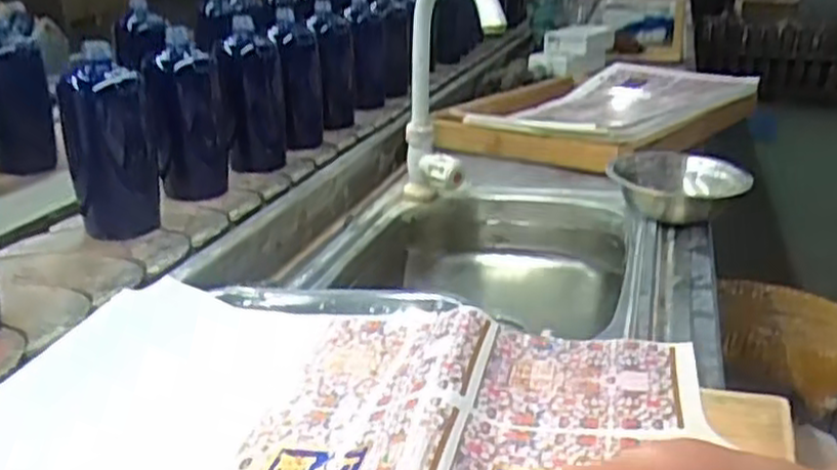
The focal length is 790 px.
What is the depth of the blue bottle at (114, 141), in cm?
84.3
